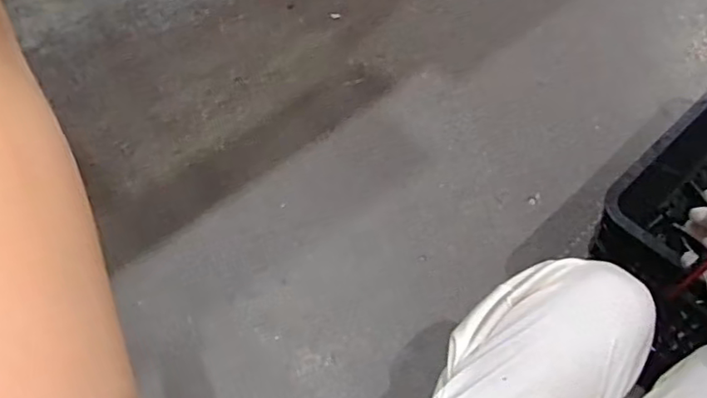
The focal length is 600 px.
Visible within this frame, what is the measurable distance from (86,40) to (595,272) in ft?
4.139

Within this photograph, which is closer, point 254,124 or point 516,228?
point 516,228

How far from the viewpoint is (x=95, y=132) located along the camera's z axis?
4.218ft

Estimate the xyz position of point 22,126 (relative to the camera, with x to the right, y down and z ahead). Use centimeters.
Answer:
(-8.5, -1.8, 16.8)

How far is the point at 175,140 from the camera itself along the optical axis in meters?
1.238

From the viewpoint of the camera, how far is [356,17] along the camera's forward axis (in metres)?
1.397

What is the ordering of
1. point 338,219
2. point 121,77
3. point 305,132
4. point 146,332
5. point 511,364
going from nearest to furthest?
point 511,364 < point 146,332 < point 338,219 < point 305,132 < point 121,77

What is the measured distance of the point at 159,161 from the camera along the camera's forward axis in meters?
1.212

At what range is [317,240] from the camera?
1.082 m

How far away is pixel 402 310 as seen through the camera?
99.3 centimetres

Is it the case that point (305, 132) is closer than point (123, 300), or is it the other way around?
point (123, 300)

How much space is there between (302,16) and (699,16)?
0.980m

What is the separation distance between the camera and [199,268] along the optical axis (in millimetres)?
1073

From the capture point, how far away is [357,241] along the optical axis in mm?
1073

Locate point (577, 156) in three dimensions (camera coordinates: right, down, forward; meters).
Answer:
(0.439, -0.081, 1.148)

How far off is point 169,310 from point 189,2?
30.54 inches

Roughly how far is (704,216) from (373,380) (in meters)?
0.550

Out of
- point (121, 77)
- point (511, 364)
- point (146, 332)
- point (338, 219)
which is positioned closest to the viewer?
point (511, 364)

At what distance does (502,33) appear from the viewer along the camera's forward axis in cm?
134.4

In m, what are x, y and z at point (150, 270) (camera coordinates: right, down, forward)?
(-0.345, 0.126, 1.079)

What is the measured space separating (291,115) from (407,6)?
0.398m

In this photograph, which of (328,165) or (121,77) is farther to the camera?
(121,77)

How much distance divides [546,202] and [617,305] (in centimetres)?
57.6
